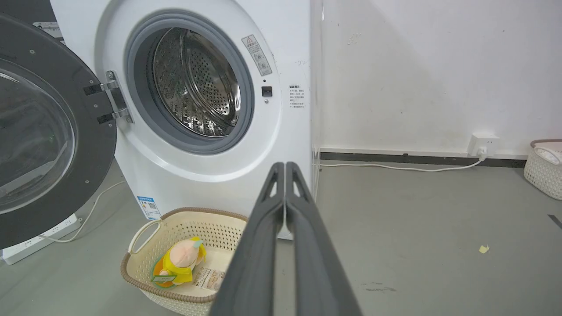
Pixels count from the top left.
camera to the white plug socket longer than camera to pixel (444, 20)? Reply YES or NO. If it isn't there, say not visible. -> YES.
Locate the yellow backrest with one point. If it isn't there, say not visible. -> not visible
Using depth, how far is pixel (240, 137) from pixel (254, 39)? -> 22.6 cm.
